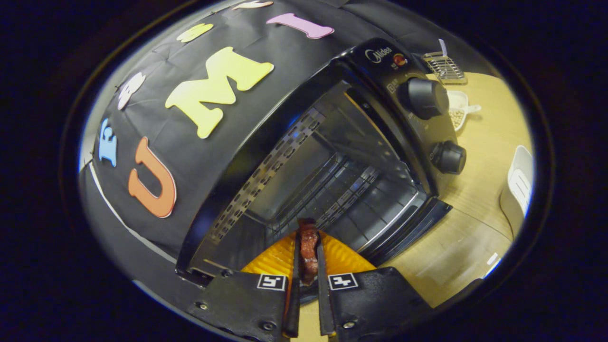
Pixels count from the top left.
How far back from the lens is pixel x=253, y=83? Answer: 39.2 cm
distance from camera to pixel x=384, y=239? Answer: 12.7 cm
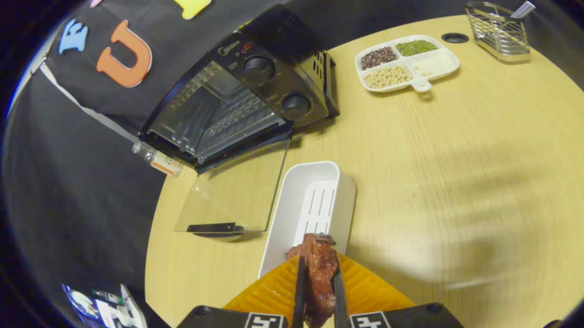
How far back from the lens is pixel x=410, y=271? Answer: 13.5 cm
distance from camera to pixel x=357, y=221? Answer: 19.6 cm
